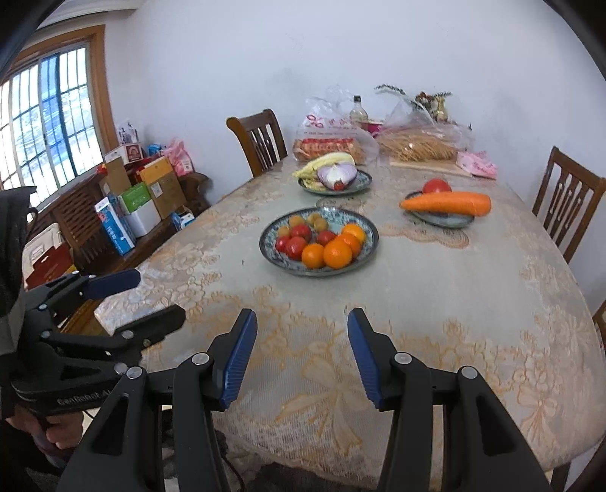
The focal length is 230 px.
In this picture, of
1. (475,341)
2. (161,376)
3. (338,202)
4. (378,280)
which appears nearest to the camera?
(161,376)

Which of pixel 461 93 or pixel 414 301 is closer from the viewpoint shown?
pixel 414 301

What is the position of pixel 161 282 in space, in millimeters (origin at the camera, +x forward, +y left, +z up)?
(322, 228, -46)

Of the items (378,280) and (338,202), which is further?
(338,202)

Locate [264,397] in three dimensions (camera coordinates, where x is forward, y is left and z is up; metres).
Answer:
(0.179, 0.036, -0.130)

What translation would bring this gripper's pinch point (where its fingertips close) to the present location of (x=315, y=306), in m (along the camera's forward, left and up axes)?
(0.133, -0.012, -0.024)

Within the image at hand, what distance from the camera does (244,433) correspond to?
15.1 centimetres

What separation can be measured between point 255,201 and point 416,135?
585 mm

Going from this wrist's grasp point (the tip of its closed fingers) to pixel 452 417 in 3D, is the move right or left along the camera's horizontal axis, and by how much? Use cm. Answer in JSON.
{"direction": "right", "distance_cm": 5.0}

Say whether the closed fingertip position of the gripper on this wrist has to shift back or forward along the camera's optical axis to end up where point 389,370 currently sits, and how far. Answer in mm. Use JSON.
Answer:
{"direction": "back", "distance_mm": 56}

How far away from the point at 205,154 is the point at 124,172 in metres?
0.659

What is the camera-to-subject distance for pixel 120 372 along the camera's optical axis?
0.250 feet

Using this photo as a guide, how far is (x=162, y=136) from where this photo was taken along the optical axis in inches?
60.80

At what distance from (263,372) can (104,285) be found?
16.7cm

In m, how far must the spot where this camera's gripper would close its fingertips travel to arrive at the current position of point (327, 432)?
0.113

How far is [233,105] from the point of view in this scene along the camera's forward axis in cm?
126.6

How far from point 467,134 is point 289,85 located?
1008mm

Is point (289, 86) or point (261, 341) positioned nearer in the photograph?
point (261, 341)

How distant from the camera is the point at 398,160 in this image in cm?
66.0

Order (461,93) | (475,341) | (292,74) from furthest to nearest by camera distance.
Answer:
(292,74) → (461,93) → (475,341)

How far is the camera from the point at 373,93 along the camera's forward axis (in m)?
0.977

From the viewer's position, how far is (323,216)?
1.325 feet

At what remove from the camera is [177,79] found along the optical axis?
119.8 centimetres

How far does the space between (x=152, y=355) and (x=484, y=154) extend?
3.183ft

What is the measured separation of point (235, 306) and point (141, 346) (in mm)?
171

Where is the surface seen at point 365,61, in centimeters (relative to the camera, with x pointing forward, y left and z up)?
(87.4, -32.4, 101.2)

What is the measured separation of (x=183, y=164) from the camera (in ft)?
5.240
